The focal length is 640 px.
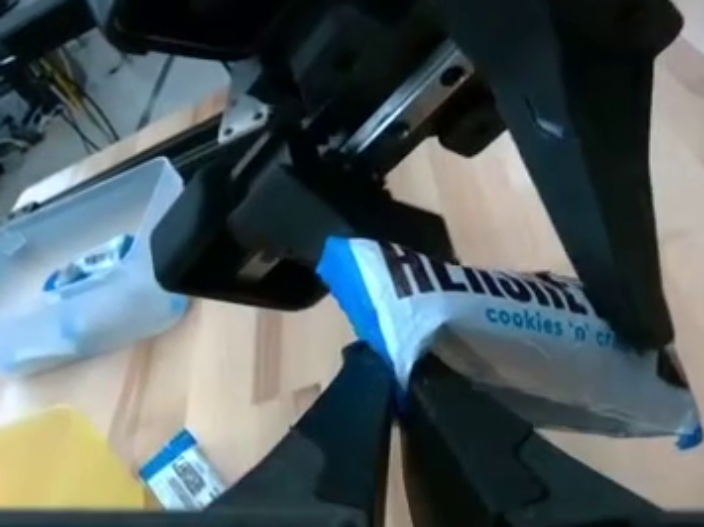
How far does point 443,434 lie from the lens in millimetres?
76

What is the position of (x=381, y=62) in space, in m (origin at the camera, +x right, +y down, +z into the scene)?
(0.007, -0.049, 0.156)

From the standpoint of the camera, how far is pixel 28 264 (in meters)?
0.538

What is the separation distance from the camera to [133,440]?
1.222 feet

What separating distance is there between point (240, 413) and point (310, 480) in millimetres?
300

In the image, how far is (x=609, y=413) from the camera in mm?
114

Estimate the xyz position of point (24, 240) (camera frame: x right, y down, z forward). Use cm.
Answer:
(-28.0, -1.9, 54.0)

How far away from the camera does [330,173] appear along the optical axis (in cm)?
16.8

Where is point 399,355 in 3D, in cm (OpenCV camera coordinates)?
(0.7, 1.4, 9.9)

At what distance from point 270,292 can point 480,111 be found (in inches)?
3.51

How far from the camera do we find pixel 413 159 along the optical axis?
1.481 ft

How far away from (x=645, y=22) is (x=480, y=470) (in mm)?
109

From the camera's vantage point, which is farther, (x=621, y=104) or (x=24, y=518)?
(x=621, y=104)

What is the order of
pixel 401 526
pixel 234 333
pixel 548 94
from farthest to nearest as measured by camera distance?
pixel 234 333
pixel 401 526
pixel 548 94

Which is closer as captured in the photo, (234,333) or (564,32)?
(564,32)

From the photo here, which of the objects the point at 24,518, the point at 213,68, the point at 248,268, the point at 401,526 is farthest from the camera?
the point at 213,68

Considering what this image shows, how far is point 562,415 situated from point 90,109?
44.69 inches

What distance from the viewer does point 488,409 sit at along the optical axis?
0.081m

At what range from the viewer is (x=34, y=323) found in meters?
0.435

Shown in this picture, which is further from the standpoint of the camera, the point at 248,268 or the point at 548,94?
the point at 248,268

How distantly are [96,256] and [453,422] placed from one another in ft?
1.632

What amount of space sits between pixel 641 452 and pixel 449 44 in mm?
176

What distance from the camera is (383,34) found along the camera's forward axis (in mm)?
151
